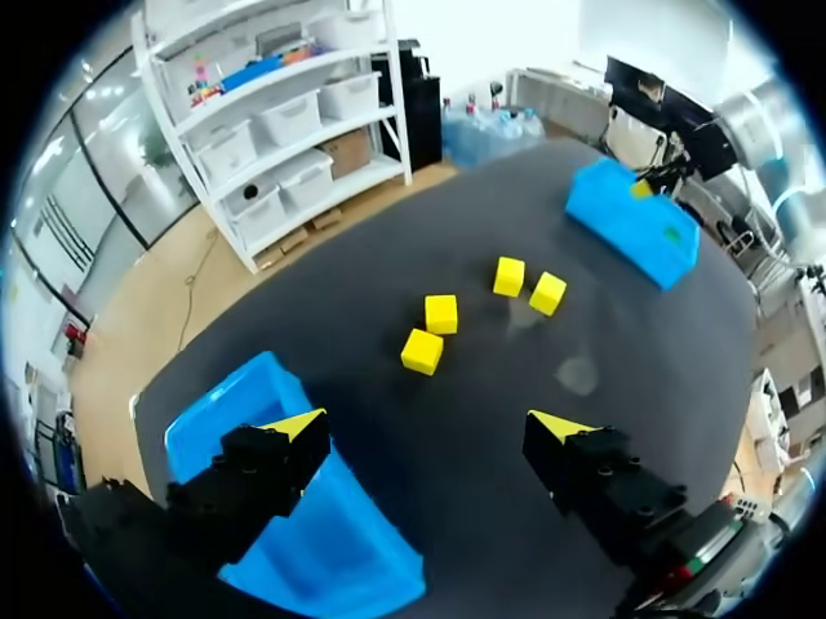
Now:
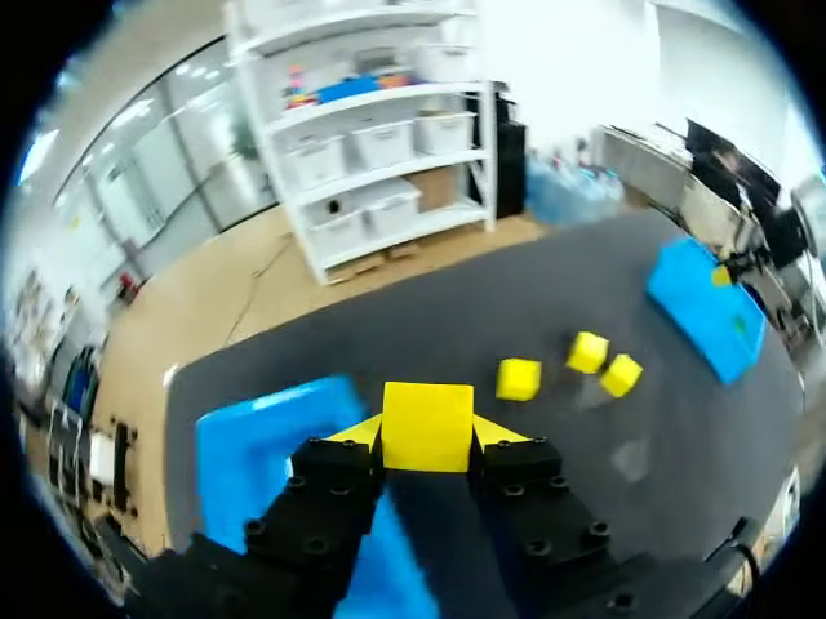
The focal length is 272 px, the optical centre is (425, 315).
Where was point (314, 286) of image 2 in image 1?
[246, 276]
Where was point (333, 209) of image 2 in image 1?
[251, 194]
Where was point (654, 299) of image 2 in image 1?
[577, 219]
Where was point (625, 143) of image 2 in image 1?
[542, 82]
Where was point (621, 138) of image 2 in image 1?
[537, 78]
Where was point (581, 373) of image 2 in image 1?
[506, 297]
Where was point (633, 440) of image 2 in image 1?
[573, 355]
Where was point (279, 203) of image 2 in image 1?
[198, 202]
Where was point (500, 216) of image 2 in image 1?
[416, 166]
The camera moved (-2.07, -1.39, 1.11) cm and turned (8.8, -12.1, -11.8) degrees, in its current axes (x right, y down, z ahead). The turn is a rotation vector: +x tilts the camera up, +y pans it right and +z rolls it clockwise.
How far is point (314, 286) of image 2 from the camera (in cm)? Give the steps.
In image 1: (246, 276)
Lens distortion: too large to triangulate
Estimated depth ≈ 147.5 cm
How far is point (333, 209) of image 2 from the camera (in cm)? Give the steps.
In image 1: (251, 194)
Lens distortion: too large to triangulate
Estimated depth ≈ 121.4 cm
